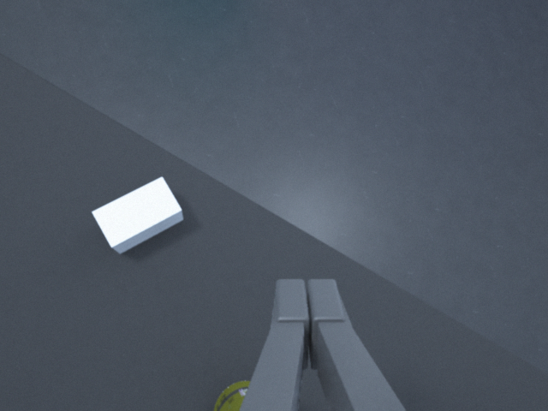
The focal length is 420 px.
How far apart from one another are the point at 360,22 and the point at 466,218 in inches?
33.70

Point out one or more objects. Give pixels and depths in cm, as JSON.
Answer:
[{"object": "block", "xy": [139, 216], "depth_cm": 35.3}]

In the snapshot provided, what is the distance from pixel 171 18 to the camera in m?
1.519

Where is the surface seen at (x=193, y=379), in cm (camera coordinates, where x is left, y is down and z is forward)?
(6.8, 14.8, 36.1)

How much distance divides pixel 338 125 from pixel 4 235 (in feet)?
4.196

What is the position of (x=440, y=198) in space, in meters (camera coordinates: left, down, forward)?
(-0.600, -0.026, 1.506)

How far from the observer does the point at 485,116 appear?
1.630m

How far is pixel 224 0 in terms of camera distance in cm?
157.5

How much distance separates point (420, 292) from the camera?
140.2 cm

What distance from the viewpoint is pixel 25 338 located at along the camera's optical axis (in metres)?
0.349

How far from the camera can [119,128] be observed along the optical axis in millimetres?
408

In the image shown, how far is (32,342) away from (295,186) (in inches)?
44.40

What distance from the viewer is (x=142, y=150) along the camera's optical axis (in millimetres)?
406

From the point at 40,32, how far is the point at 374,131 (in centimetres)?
119.4

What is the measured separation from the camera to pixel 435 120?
5.212 ft
